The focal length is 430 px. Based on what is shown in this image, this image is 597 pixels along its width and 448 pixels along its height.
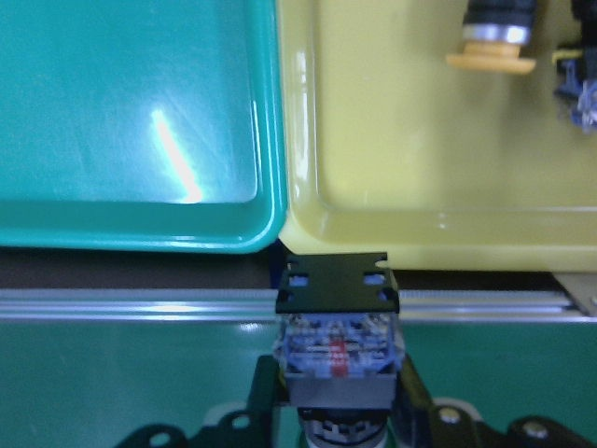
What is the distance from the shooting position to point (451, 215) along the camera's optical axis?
0.24 metres

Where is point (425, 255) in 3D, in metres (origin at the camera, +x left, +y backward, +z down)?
(-0.066, -0.228, 0.016)

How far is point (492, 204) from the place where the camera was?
0.796 feet

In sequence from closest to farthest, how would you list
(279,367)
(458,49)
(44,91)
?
(279,367), (458,49), (44,91)

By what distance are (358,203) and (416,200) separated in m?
0.03

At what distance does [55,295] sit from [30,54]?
0.13 meters

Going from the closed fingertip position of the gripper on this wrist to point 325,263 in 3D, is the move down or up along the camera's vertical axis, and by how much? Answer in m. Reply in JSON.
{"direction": "up", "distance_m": 0.043}

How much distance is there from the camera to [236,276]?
279 millimetres

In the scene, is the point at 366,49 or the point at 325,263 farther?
the point at 366,49

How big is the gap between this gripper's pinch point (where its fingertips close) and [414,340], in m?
0.06

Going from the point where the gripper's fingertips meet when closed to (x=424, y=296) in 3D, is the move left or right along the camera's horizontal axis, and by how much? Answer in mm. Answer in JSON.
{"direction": "right", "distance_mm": 50}

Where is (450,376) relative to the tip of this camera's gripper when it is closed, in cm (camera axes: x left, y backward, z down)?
(-6.1, -5.1, 1.7)

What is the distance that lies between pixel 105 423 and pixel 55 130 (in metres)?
0.17

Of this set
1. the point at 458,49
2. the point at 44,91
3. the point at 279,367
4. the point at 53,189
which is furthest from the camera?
the point at 53,189

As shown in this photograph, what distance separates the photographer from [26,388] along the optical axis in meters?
0.24

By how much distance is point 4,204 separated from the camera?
270 mm

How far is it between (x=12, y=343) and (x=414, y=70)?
25.8 cm

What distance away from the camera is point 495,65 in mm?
184

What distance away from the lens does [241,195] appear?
251mm

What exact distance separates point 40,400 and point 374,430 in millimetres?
204

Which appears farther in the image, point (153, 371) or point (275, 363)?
point (153, 371)

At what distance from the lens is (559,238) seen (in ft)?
0.73

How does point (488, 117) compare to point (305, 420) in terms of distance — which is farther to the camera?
point (488, 117)

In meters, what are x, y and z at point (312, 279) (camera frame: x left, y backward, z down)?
(-0.004, -0.155, 0.020)

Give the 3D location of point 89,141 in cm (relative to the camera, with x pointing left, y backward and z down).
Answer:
(12.2, -25.1, -4.8)

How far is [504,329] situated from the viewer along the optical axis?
0.20 metres
